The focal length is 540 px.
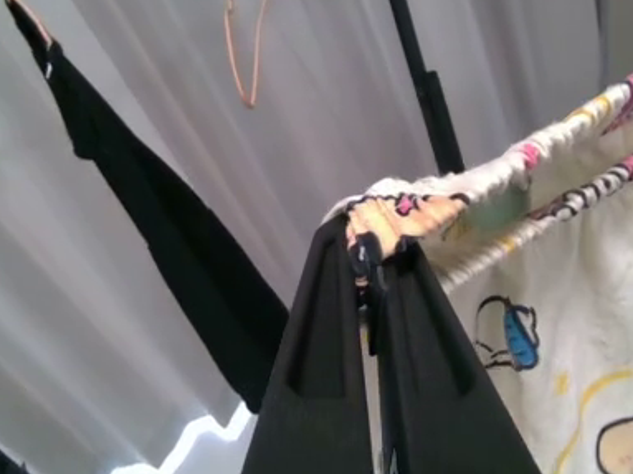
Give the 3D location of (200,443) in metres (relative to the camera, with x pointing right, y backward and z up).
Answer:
(-0.279, -1.280, -0.497)

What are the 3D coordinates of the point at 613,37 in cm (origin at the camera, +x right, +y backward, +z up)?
(81.0, -147.0, 54.6)

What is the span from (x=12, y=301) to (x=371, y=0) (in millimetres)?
963

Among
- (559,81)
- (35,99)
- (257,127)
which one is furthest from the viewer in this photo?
(559,81)

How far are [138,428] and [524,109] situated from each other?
4.275 ft

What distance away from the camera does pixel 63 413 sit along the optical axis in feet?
3.893

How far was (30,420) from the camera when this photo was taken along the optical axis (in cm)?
114.6

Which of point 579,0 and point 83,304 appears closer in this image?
point 83,304

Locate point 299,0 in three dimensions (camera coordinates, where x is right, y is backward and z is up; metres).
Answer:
(-0.034, -1.091, 0.478)

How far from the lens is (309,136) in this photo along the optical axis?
1.231m

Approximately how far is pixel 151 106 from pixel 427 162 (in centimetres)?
71.2

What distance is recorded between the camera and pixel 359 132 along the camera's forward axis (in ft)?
4.226

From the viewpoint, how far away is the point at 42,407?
1.154m

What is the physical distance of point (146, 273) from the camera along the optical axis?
116.5 cm

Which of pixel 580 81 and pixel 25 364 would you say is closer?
pixel 25 364

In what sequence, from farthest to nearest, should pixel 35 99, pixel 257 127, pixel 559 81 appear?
pixel 559 81 > pixel 257 127 > pixel 35 99

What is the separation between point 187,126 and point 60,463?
2.691 ft

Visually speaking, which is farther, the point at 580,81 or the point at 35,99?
the point at 580,81

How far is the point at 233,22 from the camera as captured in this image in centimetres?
105.3

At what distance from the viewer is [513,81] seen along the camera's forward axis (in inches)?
55.92

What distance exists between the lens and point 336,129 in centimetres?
125.3

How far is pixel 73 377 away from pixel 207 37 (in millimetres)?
778

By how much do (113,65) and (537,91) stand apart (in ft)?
3.594
